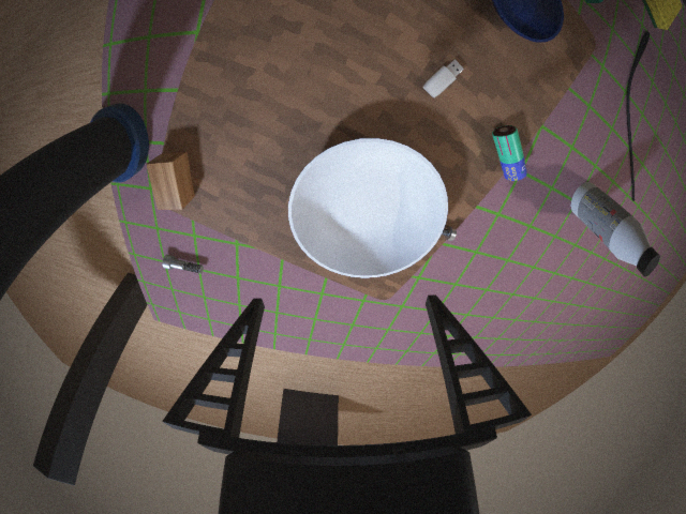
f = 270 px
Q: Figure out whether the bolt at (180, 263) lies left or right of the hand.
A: Left
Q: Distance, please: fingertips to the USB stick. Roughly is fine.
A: 20cm
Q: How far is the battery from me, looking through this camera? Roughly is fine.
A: 20cm
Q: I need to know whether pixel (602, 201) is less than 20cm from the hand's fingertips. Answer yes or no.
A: No
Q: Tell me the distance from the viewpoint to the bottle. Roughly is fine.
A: 18cm
